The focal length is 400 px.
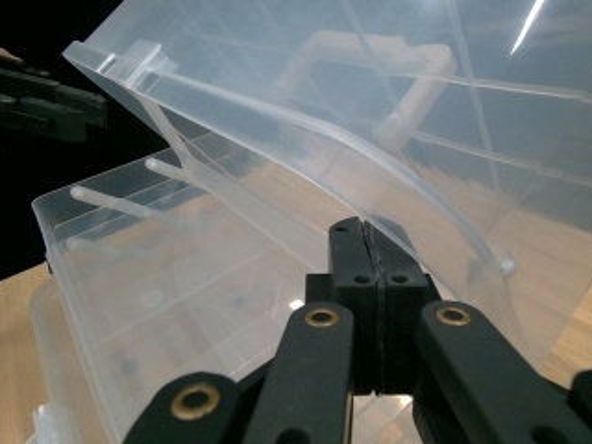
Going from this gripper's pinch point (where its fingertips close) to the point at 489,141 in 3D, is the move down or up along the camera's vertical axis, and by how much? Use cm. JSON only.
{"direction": "up", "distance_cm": 2.6}

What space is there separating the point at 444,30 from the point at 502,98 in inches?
0.84

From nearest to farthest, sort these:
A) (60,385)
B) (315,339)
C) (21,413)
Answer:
(315,339), (60,385), (21,413)

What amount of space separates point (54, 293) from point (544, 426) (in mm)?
372

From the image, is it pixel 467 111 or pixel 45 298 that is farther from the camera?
pixel 45 298

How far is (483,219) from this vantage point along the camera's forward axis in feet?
0.319

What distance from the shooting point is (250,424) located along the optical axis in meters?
0.048

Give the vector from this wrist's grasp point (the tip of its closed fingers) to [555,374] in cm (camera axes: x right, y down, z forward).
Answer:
(19.3, 11.8, 19.7)

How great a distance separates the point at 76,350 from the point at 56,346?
0.014 m

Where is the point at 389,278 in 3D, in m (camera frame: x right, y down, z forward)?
(0.019, 0.011, 0.080)

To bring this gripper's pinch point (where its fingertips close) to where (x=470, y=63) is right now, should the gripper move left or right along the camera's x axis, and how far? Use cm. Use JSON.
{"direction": "right", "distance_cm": 2.3}

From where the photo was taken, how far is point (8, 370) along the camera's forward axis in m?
0.414

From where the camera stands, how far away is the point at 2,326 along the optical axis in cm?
46.8

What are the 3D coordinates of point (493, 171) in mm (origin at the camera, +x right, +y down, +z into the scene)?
(49, -13, 96)

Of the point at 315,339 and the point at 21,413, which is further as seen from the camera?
the point at 21,413

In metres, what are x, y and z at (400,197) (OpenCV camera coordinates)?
(0.022, -0.005, 0.081)

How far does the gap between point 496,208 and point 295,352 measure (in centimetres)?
6.9

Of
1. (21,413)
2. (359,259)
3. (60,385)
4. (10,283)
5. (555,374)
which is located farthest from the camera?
(10,283)

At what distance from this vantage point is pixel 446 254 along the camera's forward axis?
0.283 ft

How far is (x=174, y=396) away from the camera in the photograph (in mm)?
54

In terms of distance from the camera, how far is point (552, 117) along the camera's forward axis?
0.347 feet

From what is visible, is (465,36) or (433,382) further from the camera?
(465,36)

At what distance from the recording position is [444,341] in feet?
0.200

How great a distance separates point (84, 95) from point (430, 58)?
31.8 cm

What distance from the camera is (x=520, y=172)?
103mm

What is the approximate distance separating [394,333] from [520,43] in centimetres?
7.6

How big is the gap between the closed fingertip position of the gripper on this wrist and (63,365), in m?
0.257
